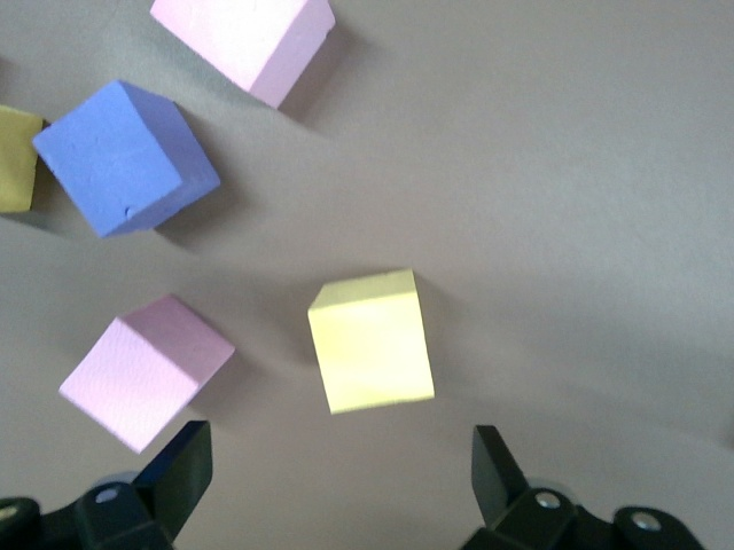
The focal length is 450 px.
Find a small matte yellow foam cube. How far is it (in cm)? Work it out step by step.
Position in the image: (365, 321)
Edges: (316, 351), (424, 333)
Size in the image = √((424 - 316)² + (351 - 333)²) = 109 px
Actual size ≈ 5.8 cm
Depth = focal length · actual size / size in the image = 450 · 5.8 / 109 = 23.9 cm
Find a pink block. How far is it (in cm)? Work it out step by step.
Position in the image: (156, 355)
Edges: (104, 334), (186, 403)
Size in the image = √((186 - 104)² + (403 - 334)²) = 107 px
Actual size ≈ 5.9 cm
Depth = focal length · actual size / size in the image = 450 · 5.9 / 107 = 24.8 cm
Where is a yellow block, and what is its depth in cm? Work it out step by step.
Position in the image: (18, 126)
Edges: (21, 111), (21, 211)
Size in the image = 211 - 111 = 100 px
Actual size ≈ 6.3 cm
Depth = focal length · actual size / size in the image = 450 · 6.3 / 100 = 28.4 cm
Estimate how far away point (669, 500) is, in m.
0.318
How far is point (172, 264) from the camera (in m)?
0.299
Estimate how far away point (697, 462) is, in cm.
31.1
